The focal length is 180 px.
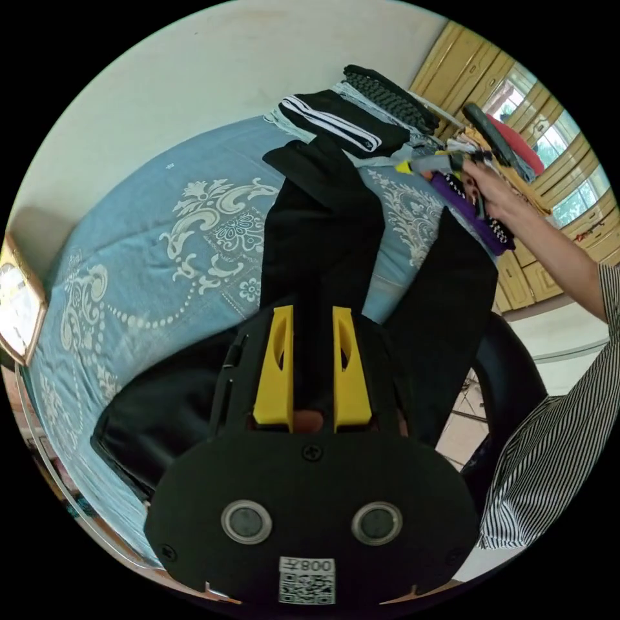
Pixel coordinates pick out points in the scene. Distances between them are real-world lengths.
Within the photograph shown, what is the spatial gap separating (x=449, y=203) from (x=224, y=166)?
82.6 centimetres

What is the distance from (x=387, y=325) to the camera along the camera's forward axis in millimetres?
344

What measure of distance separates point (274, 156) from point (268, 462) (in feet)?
2.04

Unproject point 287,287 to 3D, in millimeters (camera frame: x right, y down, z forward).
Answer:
(-46, -51, 332)

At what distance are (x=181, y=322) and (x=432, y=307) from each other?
1.768 ft

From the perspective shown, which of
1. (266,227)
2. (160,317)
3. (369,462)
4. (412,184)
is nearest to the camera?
(369,462)

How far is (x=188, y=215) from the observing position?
1.105 ft

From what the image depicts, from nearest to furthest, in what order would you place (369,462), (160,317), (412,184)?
1. (369,462)
2. (160,317)
3. (412,184)

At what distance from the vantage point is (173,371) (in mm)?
247

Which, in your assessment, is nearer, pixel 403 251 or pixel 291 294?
pixel 291 294

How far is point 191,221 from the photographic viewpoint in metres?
0.34

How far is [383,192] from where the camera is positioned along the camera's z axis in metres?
0.46

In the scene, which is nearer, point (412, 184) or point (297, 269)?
point (297, 269)

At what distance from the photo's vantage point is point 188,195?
34.9 centimetres

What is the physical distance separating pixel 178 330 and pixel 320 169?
52.3cm

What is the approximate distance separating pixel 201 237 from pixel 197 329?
0.20 m

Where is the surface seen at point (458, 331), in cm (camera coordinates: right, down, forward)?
(37.4, 4.4, 37.3)

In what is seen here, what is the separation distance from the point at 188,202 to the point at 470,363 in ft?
2.78

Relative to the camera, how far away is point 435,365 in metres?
0.34

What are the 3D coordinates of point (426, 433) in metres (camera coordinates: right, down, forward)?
(0.255, 0.265, 0.302)

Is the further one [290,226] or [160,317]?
[290,226]

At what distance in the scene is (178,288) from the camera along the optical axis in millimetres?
304

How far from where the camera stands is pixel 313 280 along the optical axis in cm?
34.1
